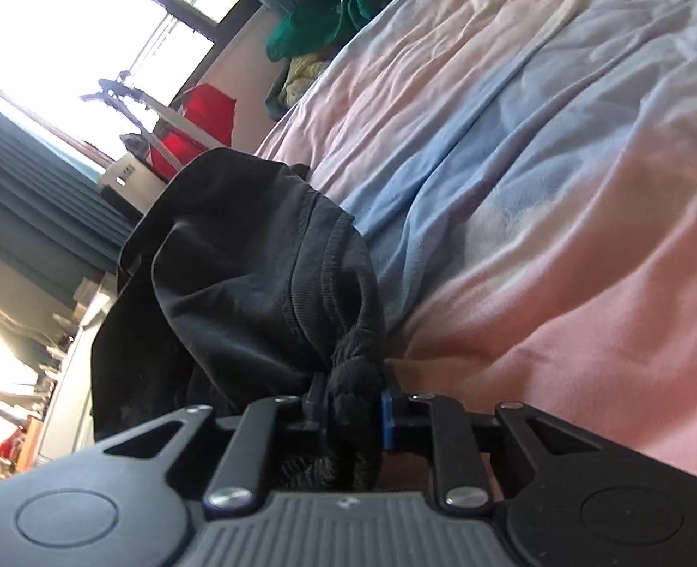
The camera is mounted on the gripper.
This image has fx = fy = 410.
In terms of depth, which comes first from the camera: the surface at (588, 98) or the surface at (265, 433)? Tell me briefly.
The surface at (265, 433) is closer.
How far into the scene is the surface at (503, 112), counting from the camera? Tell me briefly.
Estimated at 0.8 feet.
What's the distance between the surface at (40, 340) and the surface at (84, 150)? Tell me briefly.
About 3.3 feet apart.
